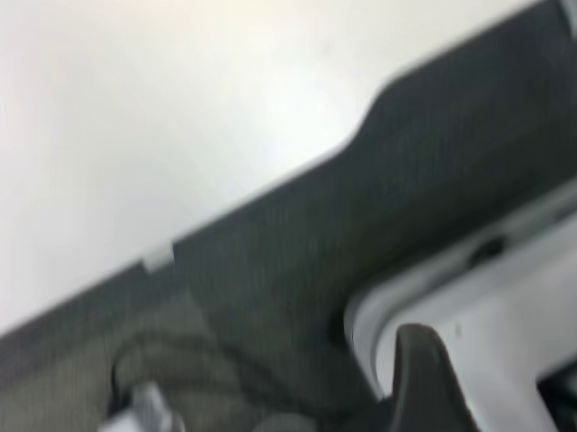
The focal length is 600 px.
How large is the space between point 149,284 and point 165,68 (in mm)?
636

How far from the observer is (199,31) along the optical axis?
1.401ft

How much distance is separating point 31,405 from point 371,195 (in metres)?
0.67

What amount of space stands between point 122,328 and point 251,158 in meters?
0.67

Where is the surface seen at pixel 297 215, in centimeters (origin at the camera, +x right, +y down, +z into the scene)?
(1.5, -0.1, 102.5)

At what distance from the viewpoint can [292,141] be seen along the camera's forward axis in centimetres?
43.4

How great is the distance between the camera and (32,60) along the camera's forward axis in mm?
422

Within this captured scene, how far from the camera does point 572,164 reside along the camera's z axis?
3.496 feet

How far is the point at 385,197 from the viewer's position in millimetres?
1041

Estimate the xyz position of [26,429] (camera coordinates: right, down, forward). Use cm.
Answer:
(-43.4, 35.5, 100.4)

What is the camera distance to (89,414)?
1.00 m

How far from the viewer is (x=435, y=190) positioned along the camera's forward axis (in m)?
1.05

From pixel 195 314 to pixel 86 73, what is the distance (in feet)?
2.12

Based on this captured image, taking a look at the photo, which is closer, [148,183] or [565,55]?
[148,183]

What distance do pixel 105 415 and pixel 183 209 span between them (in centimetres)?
70.7

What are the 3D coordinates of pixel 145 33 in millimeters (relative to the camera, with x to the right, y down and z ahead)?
(-99, -126, 425)

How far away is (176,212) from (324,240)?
616 millimetres

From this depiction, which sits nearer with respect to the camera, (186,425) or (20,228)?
(20,228)

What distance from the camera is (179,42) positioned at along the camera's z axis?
1.400 feet

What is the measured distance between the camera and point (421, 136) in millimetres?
1051

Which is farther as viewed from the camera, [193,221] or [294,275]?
[294,275]
